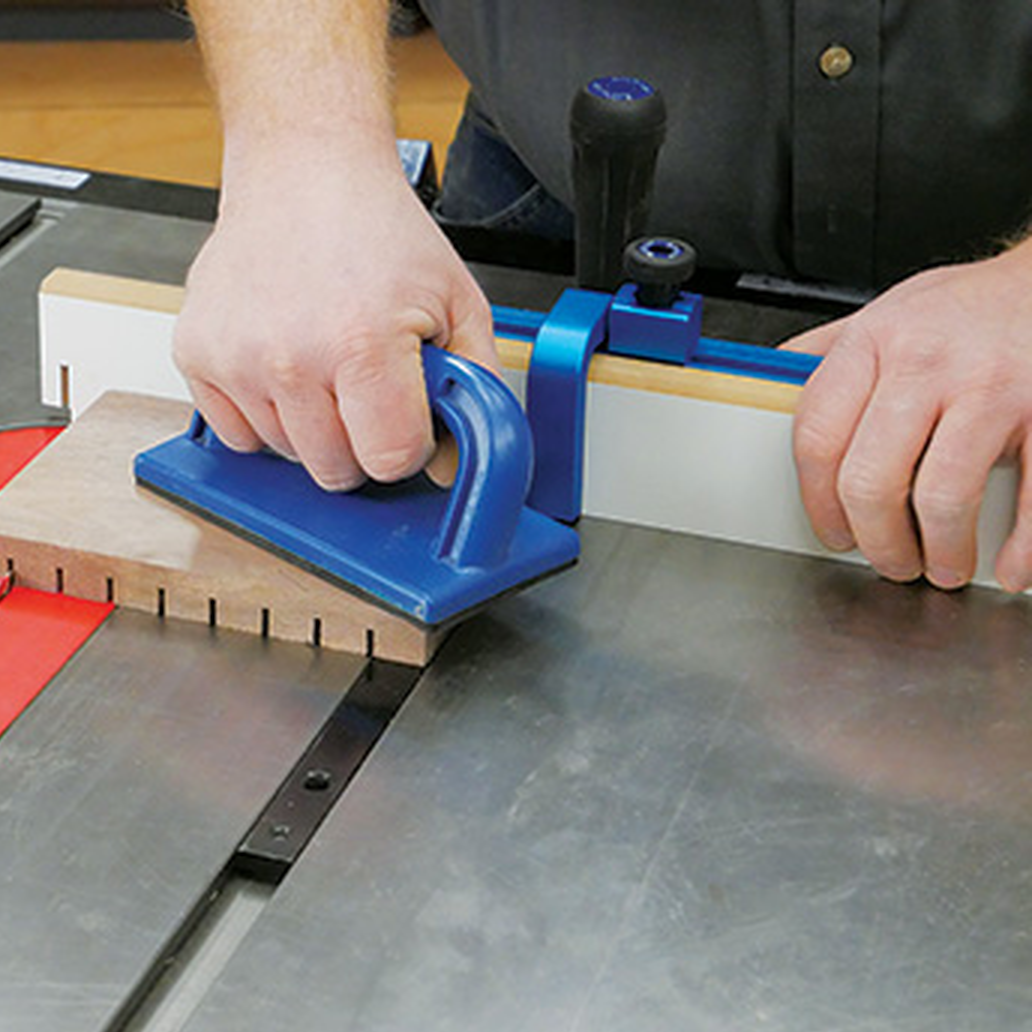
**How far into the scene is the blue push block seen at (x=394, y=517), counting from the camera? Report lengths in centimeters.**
That's 123.0 cm.

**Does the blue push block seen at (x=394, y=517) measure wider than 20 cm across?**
No.

